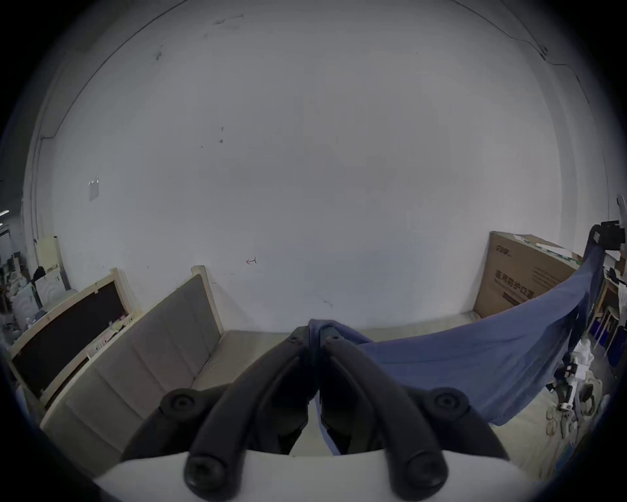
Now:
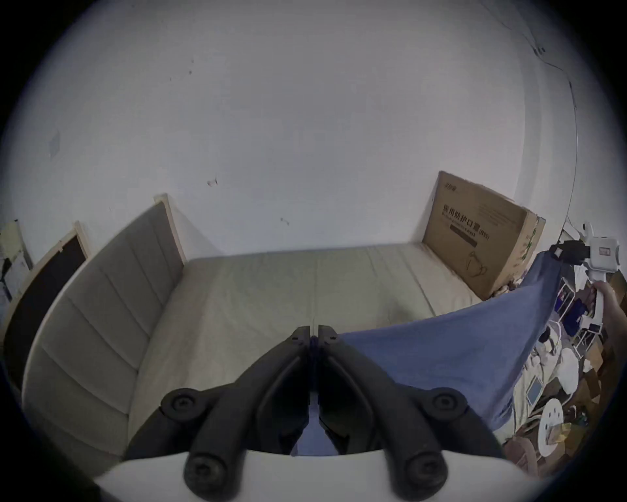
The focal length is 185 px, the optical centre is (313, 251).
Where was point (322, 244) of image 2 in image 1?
[367, 325]
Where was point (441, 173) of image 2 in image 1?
[492, 234]
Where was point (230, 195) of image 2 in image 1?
[269, 275]
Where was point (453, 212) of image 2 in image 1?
[506, 279]
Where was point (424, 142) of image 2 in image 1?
[473, 204]
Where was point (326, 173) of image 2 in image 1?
[372, 252]
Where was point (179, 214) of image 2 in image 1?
[217, 286]
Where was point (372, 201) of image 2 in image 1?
[421, 277]
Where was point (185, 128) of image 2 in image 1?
[220, 201]
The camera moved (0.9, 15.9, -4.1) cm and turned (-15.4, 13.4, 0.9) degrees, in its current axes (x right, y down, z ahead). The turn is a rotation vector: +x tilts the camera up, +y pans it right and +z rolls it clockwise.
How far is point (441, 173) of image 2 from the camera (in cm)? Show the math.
Same point in image 1: (492, 234)
Lens distortion: too large to triangulate
Depth by eye: about 90.2 cm
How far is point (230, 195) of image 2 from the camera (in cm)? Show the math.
Same point in image 1: (269, 275)
Lens distortion: too large to triangulate
Depth by eye: about 78.3 cm
